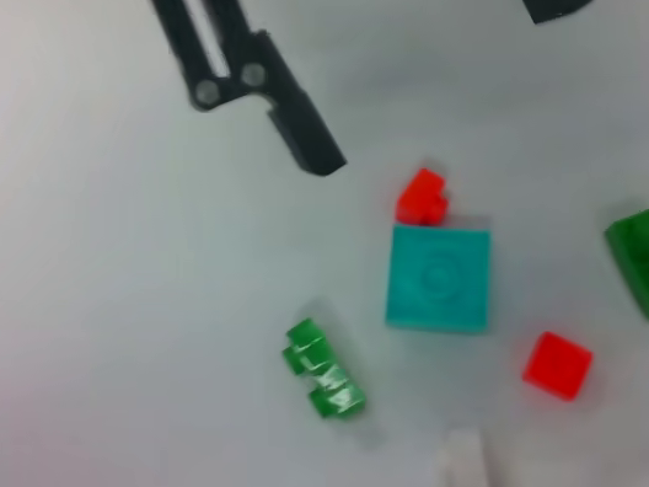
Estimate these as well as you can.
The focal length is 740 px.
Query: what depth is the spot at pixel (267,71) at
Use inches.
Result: 6.1 inches
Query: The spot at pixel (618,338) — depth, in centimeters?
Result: 23.6 centimeters
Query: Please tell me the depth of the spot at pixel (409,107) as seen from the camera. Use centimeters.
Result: 26.1 centimeters
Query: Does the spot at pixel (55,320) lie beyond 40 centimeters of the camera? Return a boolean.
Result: False
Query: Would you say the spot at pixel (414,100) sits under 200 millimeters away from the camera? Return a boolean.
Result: False
